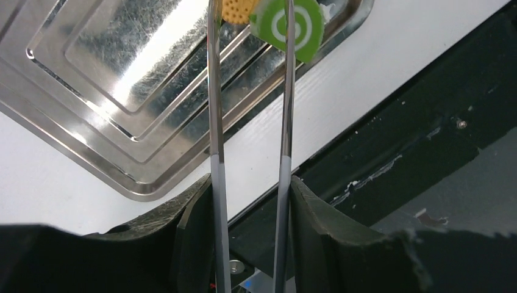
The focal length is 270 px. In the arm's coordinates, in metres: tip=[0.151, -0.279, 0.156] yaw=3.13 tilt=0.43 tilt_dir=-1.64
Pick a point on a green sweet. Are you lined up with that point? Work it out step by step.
Green sweet: at (268, 15)
Going straight down, the gripper lands at: (255, 105)
Gap right in the picture ≈ 0.011 m
Gap up in the picture ≈ 0.083 m
Picture right, in the arm's axes = (cos(yaw), sin(yaw)) = (cos(3.13), sin(3.13)) = (-1.000, 0.012)
Picture up, in the arm's axes = (-sin(yaw), cos(yaw)) = (-0.012, -1.000)
Move = gap right × picture right + gap up × picture up = 0.011 × (-1.000, 0.012) + 0.083 × (-0.012, -1.000) = (-0.012, -0.083) m
Target = tip + move = (0.151, -0.279) + (-0.012, -0.083) = (0.139, -0.362) m
Length of the move = √((-0.012)² + (-0.083)²) = 0.084 m
Lined up (within 0.02 m)? 0.084 ≥ 0.02, so no
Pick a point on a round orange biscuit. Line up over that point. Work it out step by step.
Round orange biscuit: at (236, 16)
Going straight down, the gripper lands at: (255, 105)
Gap right in the picture ≈ -0.016 m
Gap up in the picture ≈ 0.082 m
Picture right, in the arm's axes = (cos(yaw), sin(yaw)) = (cos(3.13), sin(3.13)) = (-1.000, 0.012)
Picture up, in the arm's axes = (-sin(yaw), cos(yaw)) = (-0.012, -1.000)
Move = gap right × picture right + gap up × picture up = -0.016 × (-1.000, 0.012) + 0.082 × (-0.012, -1.000) = (0.015, -0.082) m
Target = tip + move = (0.151, -0.279) + (0.015, -0.082) = (0.166, -0.361) m
Length of the move = √(0.015² + (-0.082)²) = 0.083 m
Lined up before moving (within 0.02 m)? 0.083 ≥ 0.02, so no
